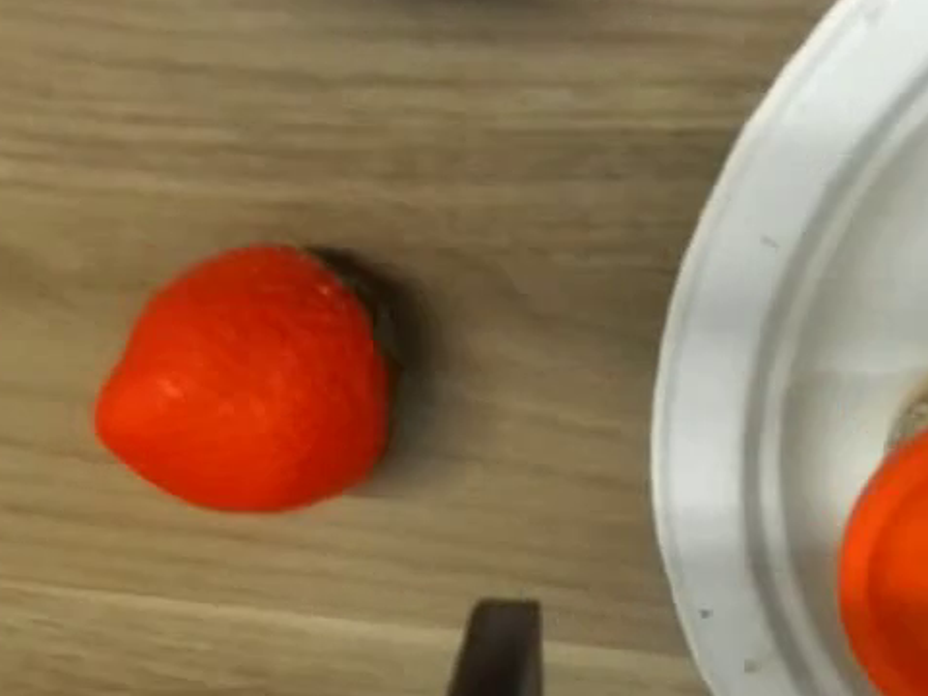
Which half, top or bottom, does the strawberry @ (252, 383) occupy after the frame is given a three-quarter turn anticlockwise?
top
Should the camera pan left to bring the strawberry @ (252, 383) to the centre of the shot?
yes
